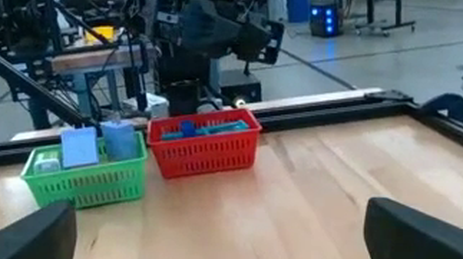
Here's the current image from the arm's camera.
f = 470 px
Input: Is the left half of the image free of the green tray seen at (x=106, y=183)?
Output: no
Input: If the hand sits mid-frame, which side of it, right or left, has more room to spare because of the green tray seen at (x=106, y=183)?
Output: right
